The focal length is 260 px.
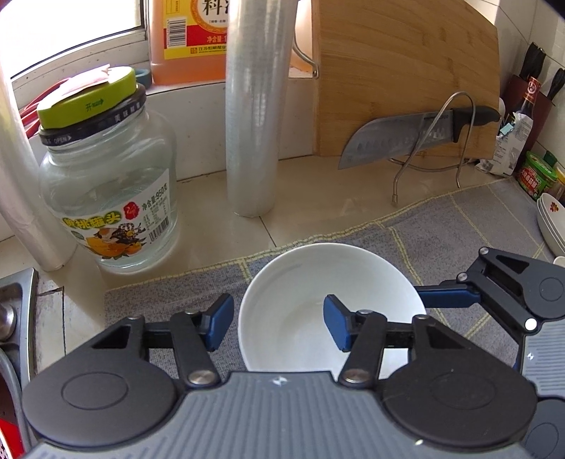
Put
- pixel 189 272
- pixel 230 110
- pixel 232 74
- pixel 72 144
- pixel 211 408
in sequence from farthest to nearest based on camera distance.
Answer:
1. pixel 189 272
2. pixel 230 110
3. pixel 232 74
4. pixel 72 144
5. pixel 211 408

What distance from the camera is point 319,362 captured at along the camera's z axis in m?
0.158

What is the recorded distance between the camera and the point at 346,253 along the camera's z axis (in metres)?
0.166

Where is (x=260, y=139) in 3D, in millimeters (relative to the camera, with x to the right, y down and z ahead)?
(-15, -76, 196)

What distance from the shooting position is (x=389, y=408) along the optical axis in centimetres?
4.3

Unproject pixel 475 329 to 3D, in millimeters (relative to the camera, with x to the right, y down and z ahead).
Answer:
(185, 87, 187)

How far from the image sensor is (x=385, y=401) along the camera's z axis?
1.77 inches

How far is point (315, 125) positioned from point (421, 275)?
170mm

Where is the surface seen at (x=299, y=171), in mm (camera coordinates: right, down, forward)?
(24, -78, 309)

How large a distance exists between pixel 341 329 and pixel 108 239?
0.158 m

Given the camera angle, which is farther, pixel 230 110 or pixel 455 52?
pixel 455 52

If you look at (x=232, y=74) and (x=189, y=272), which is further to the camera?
(x=189, y=272)

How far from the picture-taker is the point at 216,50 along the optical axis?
0.640ft

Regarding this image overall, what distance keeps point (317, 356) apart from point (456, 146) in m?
0.316

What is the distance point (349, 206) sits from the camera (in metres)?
0.274

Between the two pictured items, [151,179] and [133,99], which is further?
[151,179]

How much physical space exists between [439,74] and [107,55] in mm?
408

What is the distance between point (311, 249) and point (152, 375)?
124 millimetres

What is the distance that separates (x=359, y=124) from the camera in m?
0.228

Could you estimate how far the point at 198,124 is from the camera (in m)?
0.241

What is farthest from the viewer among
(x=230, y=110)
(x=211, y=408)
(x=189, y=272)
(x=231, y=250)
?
(x=231, y=250)

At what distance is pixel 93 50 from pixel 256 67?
0.251 meters

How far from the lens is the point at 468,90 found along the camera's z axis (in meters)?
0.250
